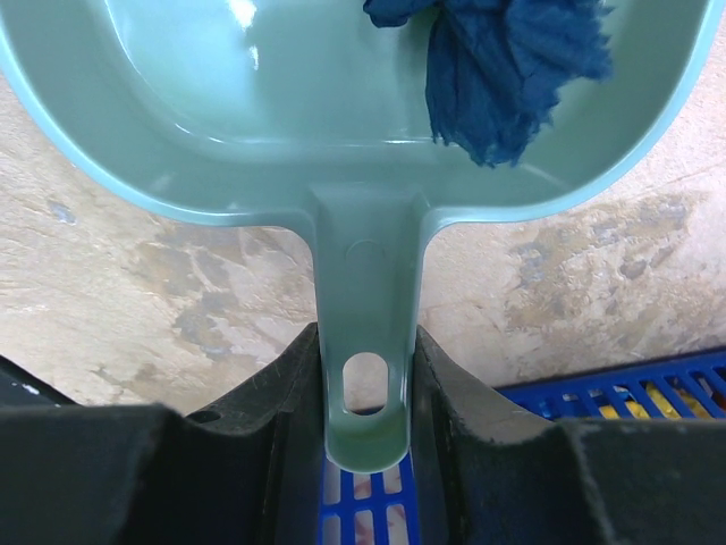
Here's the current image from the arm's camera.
Find the distance between pixel <112, 235> and the camera. Report lengths in centimetres. Roughly is fine. Don't use digits.
=> Fifteen centimetres
how far is pixel <632, 185> from pixel <159, 391> in real life
Report lengths in centimetres. Roughly is fine. Don't use digits.
=> Twenty-three centimetres
If I'm looking through this camera, how far away is pixel <632, 185>? Report lengths in centimetres. Roughly is fine. Don't use digits.
=> Seventeen centimetres
I'd like the distance from the camera to pixel <601, 315>. Report lengths in centimetres. Roughly is fine. Don't use digits.
=> Twenty-three centimetres
